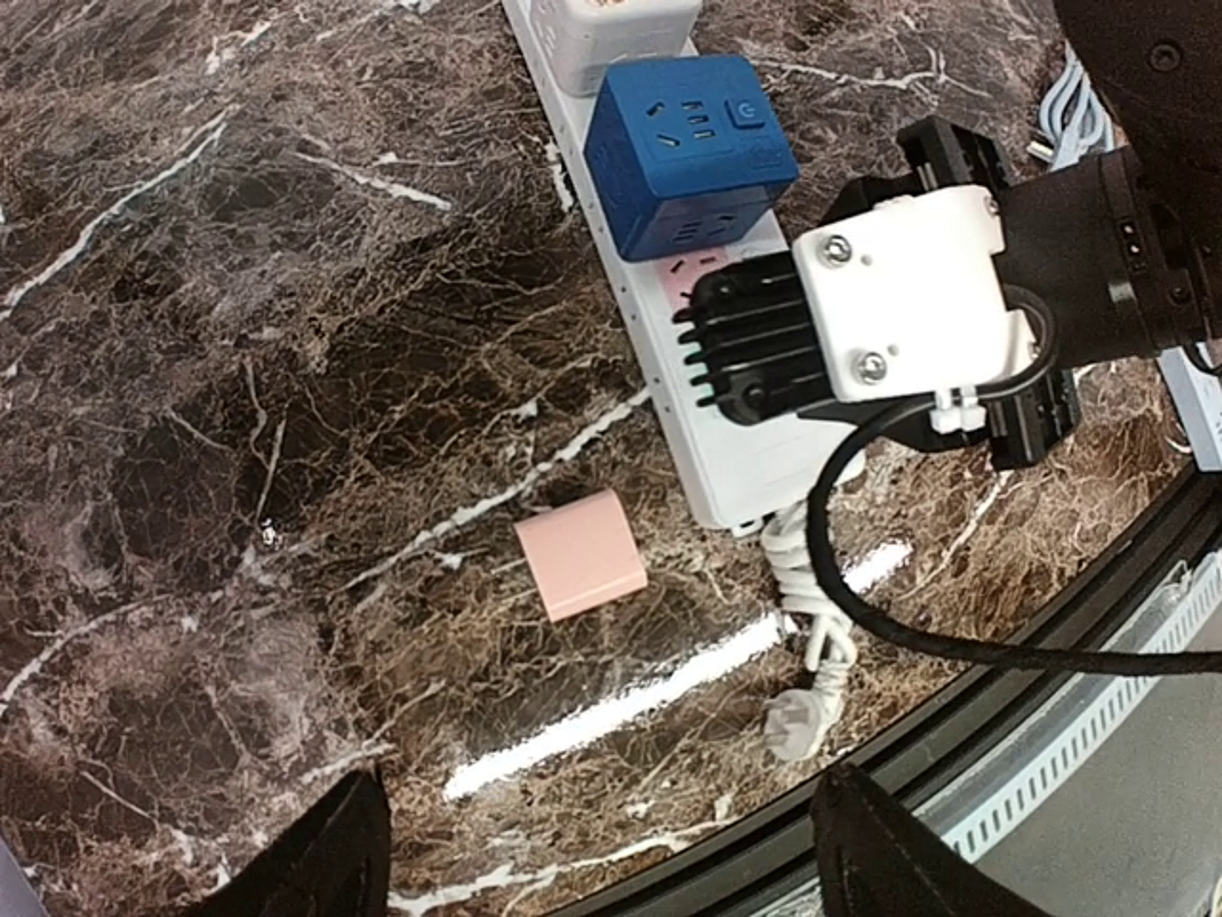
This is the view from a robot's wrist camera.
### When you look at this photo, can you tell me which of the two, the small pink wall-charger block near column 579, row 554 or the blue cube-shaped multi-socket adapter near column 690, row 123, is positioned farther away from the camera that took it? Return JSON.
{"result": "small pink wall-charger block"}

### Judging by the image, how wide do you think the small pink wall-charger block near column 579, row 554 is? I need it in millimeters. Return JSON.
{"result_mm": 42}

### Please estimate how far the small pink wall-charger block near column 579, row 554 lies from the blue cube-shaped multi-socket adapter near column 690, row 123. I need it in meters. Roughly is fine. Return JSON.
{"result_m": 0.17}

